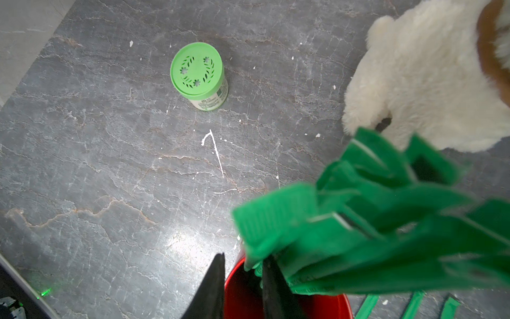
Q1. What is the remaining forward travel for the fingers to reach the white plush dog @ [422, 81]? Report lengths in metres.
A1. Approx. 0.103 m.

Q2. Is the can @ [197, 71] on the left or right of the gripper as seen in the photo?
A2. The answer is left.

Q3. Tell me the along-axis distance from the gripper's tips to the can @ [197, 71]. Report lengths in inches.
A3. Close to 7.2 in.

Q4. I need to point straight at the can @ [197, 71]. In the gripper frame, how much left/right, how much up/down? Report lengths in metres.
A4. To center the can @ [197, 71] on the tool axis, the gripper moves 0.062 m left and 0.081 m up.

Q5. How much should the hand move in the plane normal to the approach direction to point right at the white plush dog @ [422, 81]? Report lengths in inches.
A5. The gripper should go 5.9 in right and 3.0 in up.

